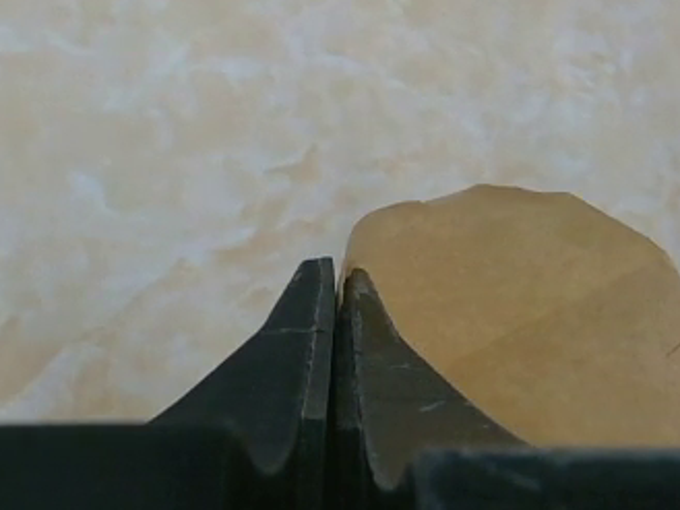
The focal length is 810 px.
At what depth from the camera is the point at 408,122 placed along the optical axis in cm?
38.6

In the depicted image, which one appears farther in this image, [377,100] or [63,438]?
[377,100]

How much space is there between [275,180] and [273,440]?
0.295m

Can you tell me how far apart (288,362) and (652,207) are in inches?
13.82

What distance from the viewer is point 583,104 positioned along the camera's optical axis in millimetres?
412

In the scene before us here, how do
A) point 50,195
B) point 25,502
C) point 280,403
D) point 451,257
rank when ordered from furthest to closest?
point 50,195
point 451,257
point 280,403
point 25,502

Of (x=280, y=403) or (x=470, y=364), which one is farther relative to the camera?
(x=470, y=364)

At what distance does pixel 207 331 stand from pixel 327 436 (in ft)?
0.875

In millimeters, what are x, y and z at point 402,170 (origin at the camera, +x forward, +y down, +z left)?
(380, -40, -29)

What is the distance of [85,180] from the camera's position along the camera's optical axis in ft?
1.130

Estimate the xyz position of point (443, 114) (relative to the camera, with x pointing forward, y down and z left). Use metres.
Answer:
(0.392, -0.069, -0.050)

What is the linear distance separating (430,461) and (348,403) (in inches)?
2.06

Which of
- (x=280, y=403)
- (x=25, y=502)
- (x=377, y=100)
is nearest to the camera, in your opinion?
(x=25, y=502)

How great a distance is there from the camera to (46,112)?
0.347m

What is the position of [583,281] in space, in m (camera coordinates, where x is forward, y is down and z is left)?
(0.167, 0.005, -0.050)

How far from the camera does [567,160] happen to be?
15.82 inches

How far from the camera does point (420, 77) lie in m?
0.393

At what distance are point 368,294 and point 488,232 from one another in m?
0.043

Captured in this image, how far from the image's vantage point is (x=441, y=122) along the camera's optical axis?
1.281 ft

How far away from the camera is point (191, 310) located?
343 mm

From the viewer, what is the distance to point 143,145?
0.354 metres

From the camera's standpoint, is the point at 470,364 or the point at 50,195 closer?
the point at 470,364

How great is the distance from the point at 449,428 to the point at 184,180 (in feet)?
0.951
